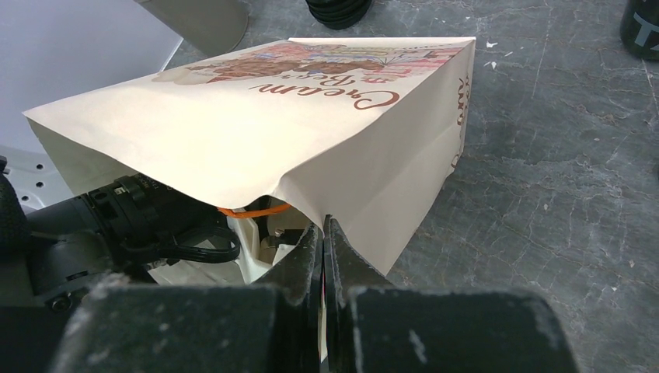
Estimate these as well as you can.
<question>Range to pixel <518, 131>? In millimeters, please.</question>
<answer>Approx. 330 mm</answer>
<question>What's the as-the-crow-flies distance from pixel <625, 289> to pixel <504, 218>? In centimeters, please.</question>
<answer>Approx. 10.1 cm</answer>
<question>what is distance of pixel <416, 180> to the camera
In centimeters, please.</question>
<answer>Approx. 21.5 cm</answer>
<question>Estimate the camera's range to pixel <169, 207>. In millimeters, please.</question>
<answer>Approx. 195 mm</answer>
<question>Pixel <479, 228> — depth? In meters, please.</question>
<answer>Approx. 0.324 m</answer>
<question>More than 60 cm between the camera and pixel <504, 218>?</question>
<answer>No</answer>
